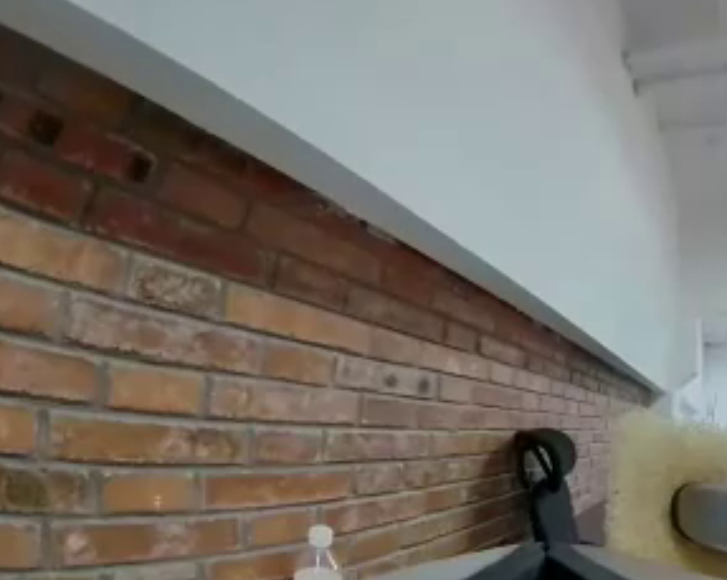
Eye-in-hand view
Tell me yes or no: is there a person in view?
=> No
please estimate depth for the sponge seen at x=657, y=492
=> Roughly 0.10 metres.
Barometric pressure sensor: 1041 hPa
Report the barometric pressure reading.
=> 1041 hPa
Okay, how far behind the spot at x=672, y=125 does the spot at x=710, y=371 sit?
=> Roughly 1.44 metres.
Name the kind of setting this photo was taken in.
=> Indoors, beside a brick wall
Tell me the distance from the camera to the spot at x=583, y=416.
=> Roughly 1.25 metres.
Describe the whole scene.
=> A brick wall in orange and red tones runs across the view, with a large smooth white surface above it. Near the bottom are the top of a bottle with a pale cap and a black object with a rounded, looped top. At the right edge is a fuzzy, pale yellow, sponge-like object with a grey rounded piece in front of it.
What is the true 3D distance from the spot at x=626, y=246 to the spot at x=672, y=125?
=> Roughly 1.36 metres.
